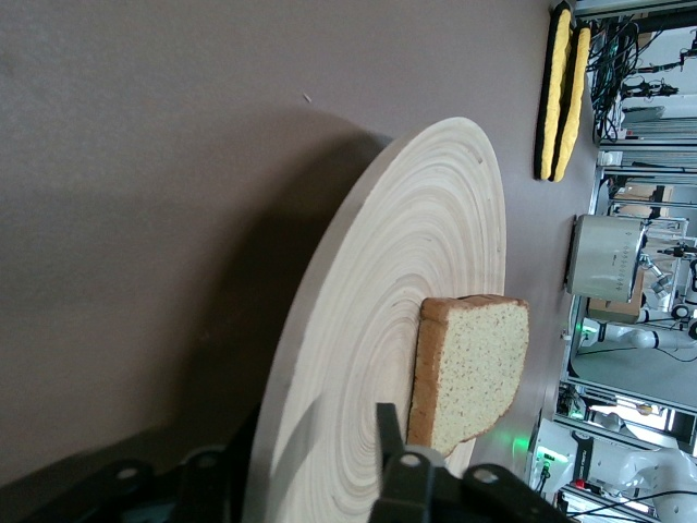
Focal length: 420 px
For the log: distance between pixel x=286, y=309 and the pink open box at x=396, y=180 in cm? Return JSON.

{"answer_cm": null}

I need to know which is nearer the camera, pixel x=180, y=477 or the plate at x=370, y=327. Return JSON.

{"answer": "pixel x=180, y=477"}

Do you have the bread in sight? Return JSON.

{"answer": true}

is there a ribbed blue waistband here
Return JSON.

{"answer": false}

